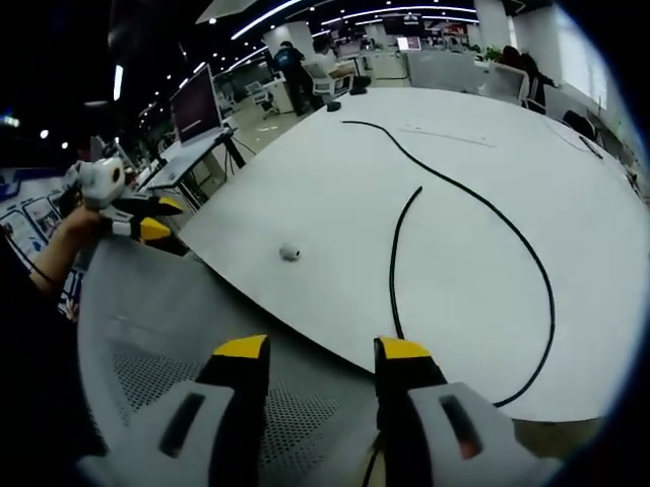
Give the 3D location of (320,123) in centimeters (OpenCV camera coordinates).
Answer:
(-1.6, -46.1, 71.4)

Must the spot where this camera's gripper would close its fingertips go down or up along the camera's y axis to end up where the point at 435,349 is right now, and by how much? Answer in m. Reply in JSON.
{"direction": "down", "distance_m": 0.056}

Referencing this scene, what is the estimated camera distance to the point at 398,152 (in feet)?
1.47

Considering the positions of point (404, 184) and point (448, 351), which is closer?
point (448, 351)

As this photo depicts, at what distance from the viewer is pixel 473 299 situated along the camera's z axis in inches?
8.47

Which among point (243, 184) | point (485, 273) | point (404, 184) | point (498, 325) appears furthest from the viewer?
point (243, 184)

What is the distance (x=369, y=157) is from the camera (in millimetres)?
467

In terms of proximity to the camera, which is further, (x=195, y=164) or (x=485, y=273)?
(x=195, y=164)

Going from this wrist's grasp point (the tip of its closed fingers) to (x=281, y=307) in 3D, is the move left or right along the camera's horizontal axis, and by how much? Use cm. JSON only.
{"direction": "left", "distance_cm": 6.6}

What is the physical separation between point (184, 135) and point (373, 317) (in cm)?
87.9

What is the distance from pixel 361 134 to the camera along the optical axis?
1.834ft

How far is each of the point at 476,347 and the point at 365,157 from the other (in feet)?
1.45

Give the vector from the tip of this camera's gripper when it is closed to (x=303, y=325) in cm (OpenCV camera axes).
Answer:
(-3.3, 4.4, 14.4)

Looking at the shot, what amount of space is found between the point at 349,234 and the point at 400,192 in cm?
13.0

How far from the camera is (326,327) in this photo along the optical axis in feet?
0.85

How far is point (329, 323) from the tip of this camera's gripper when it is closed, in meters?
0.14

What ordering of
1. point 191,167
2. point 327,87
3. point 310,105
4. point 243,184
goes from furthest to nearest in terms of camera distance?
point 310,105 > point 327,87 > point 243,184 > point 191,167

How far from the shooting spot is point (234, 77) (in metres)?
4.09

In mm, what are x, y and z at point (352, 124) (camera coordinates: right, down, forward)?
(93, -403, 626)

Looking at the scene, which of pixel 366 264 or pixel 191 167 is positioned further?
pixel 191 167

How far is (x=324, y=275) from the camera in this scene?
0.31m

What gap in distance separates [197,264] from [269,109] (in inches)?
188.15

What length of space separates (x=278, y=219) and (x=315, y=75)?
2714 millimetres

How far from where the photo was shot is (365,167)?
444 millimetres

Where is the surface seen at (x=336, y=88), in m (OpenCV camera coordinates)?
(0.152, -2.007, 2.204)

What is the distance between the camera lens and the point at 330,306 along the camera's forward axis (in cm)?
27.5

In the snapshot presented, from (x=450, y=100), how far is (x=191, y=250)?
1051 mm
